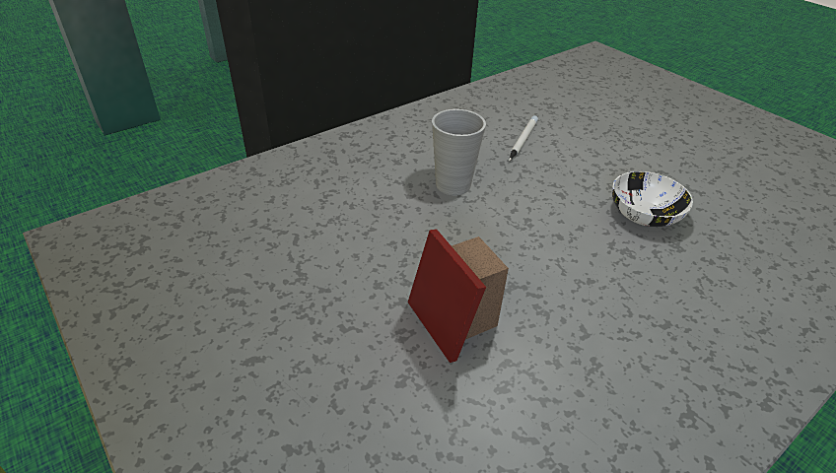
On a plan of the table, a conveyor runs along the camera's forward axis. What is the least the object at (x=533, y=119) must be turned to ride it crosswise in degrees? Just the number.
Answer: 65
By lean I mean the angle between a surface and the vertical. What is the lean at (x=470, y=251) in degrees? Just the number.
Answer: 90
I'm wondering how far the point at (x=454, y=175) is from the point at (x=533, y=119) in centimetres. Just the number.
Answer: 24.5
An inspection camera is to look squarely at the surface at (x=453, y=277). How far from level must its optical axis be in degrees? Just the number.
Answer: 13
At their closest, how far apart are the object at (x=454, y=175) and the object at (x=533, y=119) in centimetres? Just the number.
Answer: 7.6
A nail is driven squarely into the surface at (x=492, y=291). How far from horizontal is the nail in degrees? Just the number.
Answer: 0
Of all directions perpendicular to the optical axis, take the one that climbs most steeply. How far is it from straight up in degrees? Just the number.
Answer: 41
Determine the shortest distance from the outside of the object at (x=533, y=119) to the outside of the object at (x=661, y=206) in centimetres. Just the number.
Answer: 15.4
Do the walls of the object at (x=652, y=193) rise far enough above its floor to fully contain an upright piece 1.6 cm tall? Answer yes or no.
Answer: yes
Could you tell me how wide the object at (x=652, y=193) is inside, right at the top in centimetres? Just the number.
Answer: 9.6
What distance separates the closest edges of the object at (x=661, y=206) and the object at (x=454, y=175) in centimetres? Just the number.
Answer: 17.9
